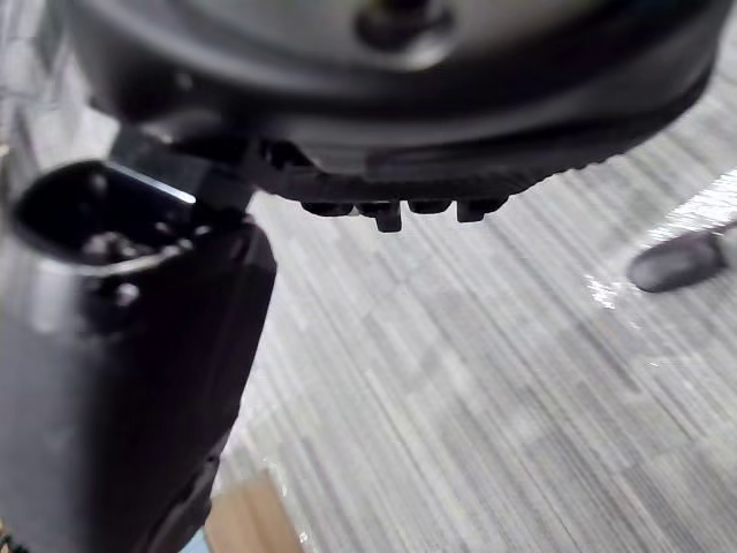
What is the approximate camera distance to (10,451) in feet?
0.225

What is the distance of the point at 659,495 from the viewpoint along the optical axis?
0.540 metres

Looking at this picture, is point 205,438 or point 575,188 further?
point 575,188

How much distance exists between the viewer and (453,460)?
74.1 centimetres

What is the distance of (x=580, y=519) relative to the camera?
0.610 m

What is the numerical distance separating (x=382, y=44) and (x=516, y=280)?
65.7cm

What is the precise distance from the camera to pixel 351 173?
6.8 centimetres

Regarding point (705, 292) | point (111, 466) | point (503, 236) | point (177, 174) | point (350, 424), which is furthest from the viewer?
point (350, 424)

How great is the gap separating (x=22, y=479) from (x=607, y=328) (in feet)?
2.213

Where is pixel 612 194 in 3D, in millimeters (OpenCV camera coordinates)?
(379, -140, 557)

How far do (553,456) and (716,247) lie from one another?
0.426 meters

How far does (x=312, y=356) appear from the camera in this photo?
92.3 cm

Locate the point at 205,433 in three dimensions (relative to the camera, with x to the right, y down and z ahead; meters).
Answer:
(-0.030, 0.027, 0.060)

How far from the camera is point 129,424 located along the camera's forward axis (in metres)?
0.067

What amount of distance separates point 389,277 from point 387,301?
5.6 centimetres

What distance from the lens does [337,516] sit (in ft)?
2.998

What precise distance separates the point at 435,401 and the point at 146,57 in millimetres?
785

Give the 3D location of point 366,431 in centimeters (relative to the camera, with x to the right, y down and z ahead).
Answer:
(-2.2, 36.8, 85.0)

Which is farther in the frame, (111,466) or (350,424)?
(350,424)

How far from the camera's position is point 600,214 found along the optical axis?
0.567 m

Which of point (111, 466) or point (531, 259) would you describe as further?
point (531, 259)

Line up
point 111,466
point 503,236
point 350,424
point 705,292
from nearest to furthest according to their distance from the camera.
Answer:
1. point 111,466
2. point 705,292
3. point 503,236
4. point 350,424

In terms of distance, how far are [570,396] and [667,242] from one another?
0.292 m
